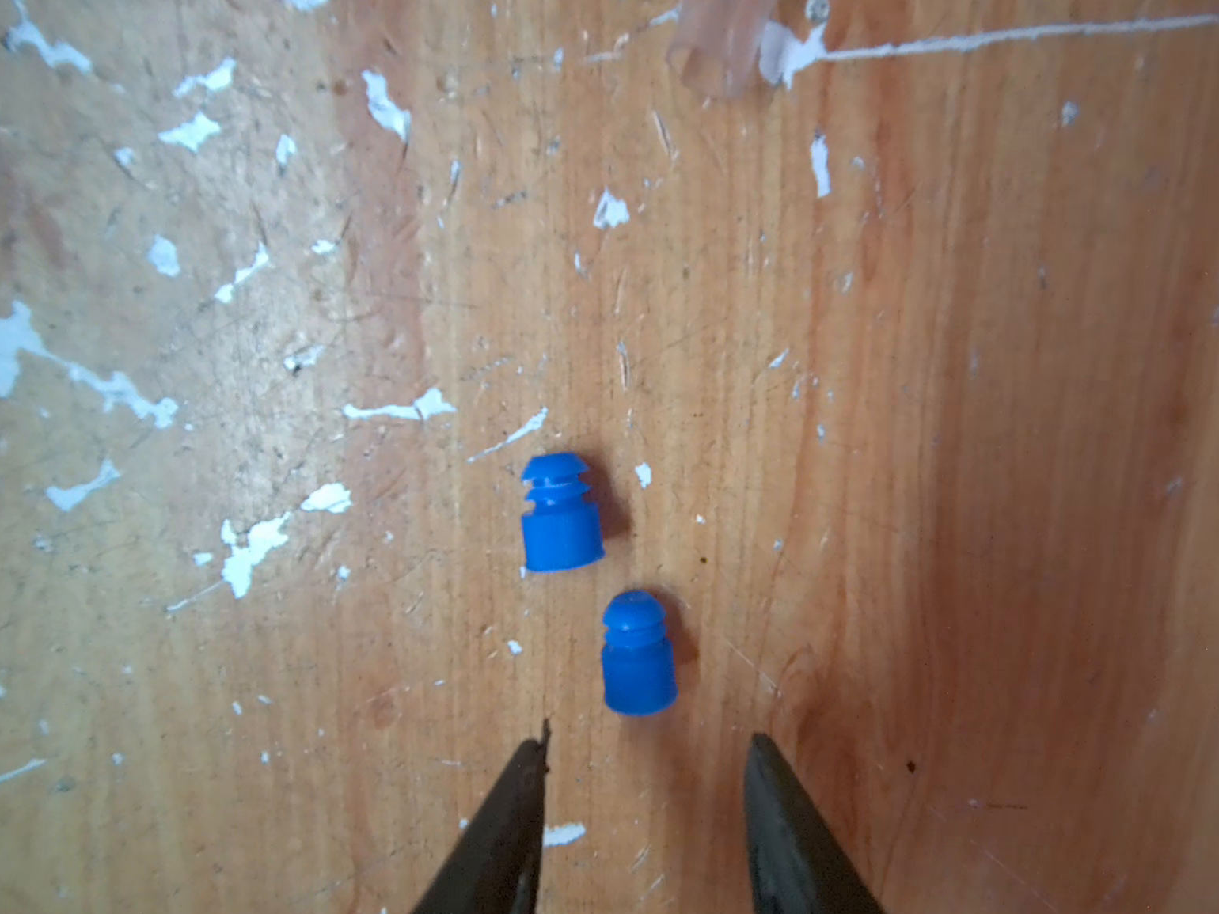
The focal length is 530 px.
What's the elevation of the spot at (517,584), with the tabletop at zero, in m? It's 0.000 m up.
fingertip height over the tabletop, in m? The drop is 0.033 m.
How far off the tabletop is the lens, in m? It's 0.116 m up.
